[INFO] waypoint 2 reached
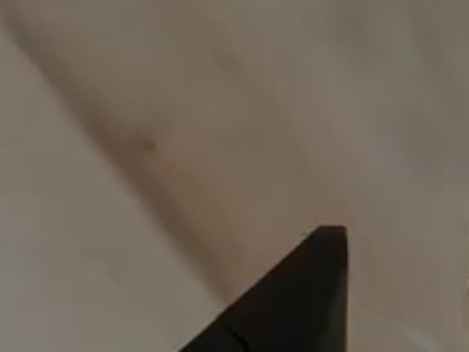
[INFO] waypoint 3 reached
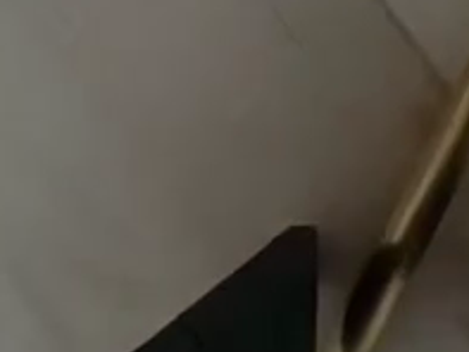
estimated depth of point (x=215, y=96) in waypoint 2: 16.2cm
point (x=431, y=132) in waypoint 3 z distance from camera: 10.6cm
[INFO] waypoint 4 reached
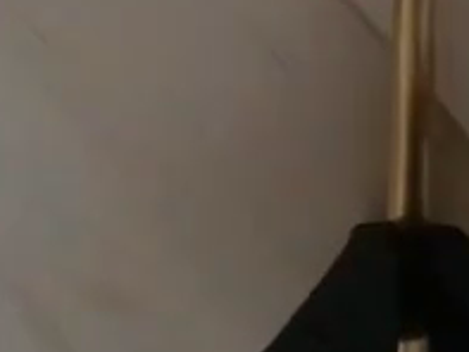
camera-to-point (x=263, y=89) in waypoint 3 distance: 11.0cm
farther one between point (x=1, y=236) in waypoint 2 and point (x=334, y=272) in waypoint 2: point (x=1, y=236) in waypoint 2
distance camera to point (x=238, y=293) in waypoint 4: 11.7cm
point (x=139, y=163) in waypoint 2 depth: 17.0cm
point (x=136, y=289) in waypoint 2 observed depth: 18.1cm
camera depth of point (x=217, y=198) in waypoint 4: 11.4cm
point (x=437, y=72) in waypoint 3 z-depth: 10.4cm
